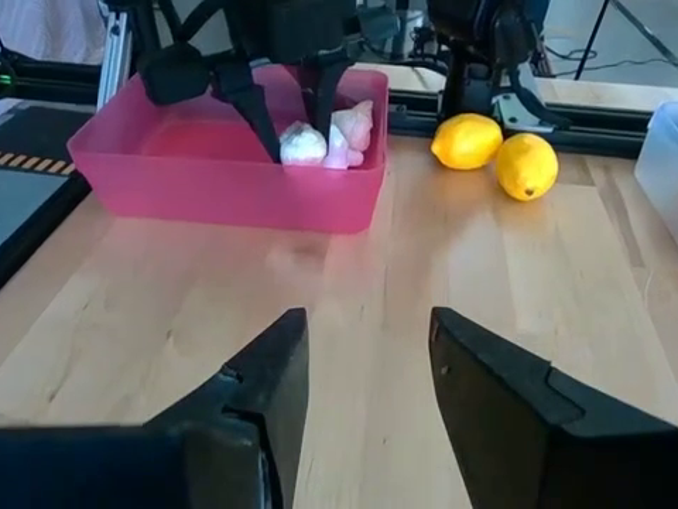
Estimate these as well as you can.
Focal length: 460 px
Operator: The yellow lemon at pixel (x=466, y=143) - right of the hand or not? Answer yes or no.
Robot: Yes
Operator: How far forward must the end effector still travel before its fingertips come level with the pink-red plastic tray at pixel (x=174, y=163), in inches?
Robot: 10.1
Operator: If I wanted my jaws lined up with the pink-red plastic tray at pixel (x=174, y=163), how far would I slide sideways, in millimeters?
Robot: left 124
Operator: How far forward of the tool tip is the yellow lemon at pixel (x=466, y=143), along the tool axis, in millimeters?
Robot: 342
